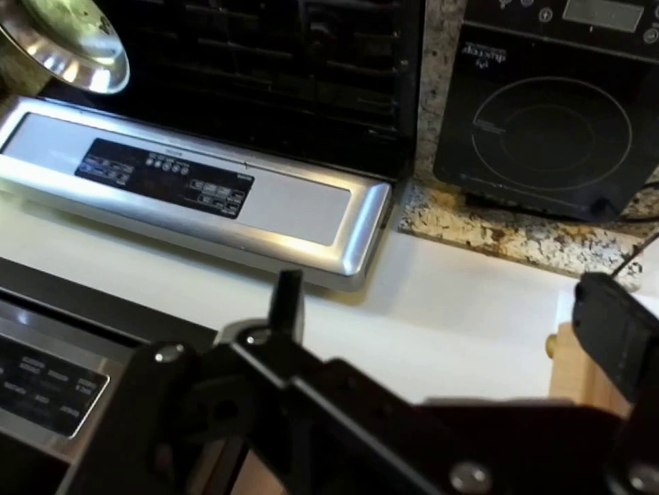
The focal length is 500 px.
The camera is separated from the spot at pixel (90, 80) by 95.3cm.
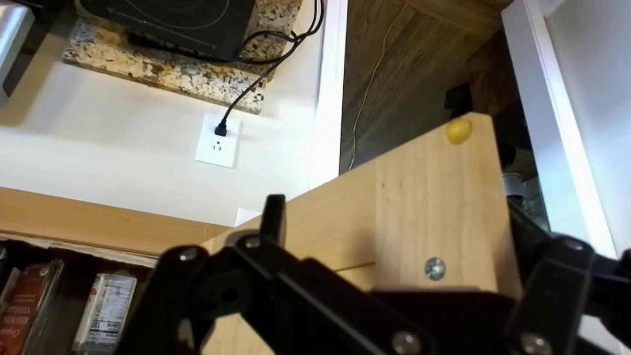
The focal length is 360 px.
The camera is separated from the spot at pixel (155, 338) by 7.7cm.
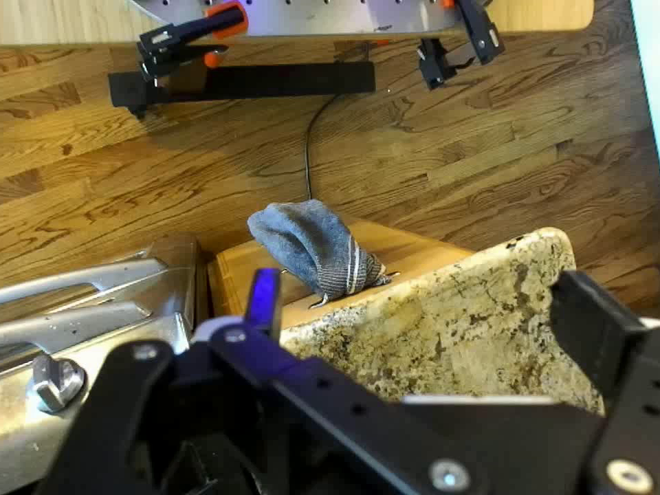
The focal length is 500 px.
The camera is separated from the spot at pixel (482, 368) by 58.2cm.
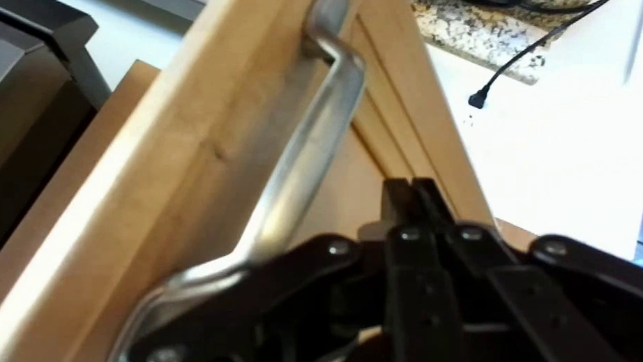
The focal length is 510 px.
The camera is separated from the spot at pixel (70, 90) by 39.1cm.
